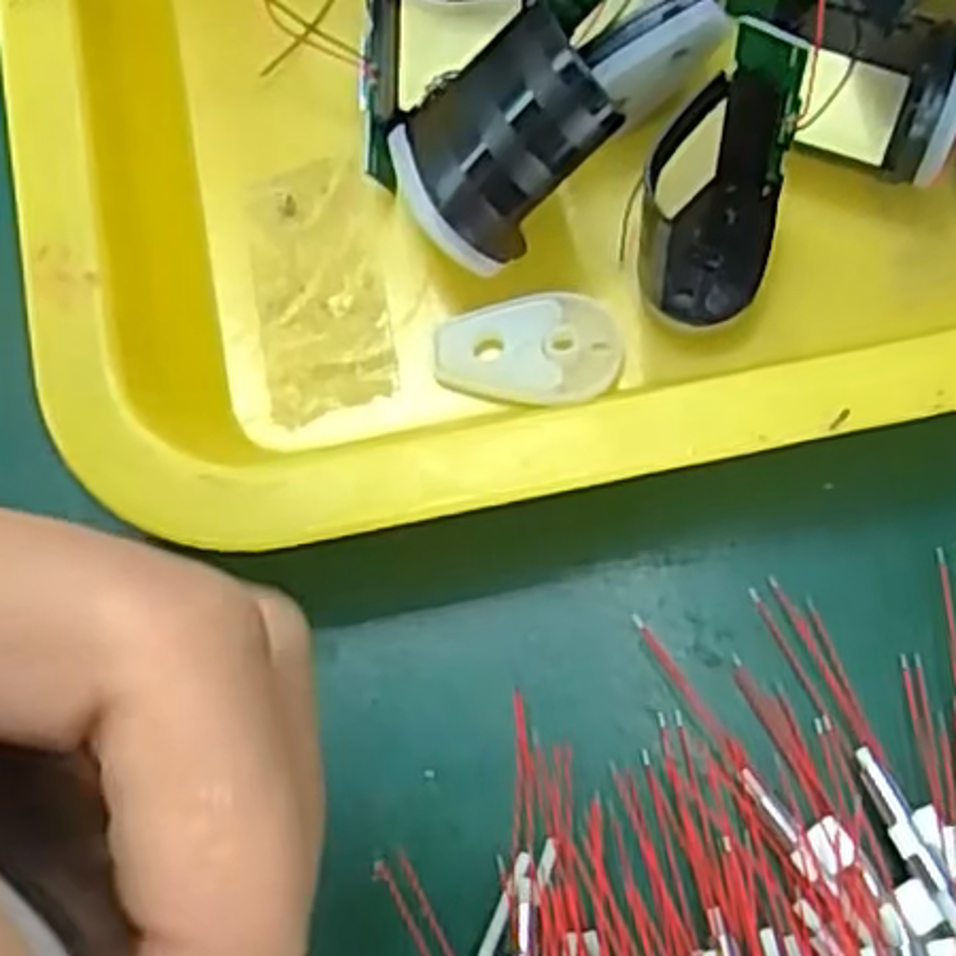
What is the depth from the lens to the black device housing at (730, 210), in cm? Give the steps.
Opposite edges: (724, 73), (695, 330)
Actual size across the view ≈ 4.7 cm
Size in pixels = √((724 - 695)² + (330 - 73)²) = 259 px
Focal length ≈ 1270 px
Distance = focal length · actual size / size in pixels = 1270 · 4.7 / 259 = 23.0 cm
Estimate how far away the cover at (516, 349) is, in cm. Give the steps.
Opposite edges: (433, 349), (624, 349)
Actual size across the view ≈ 3.6 cm
Size in pixels = 624 - 433 = 191 px
Distance = focal length · actual size / size in pixels = 1270 · 3.6 / 191 = 23.9 cm
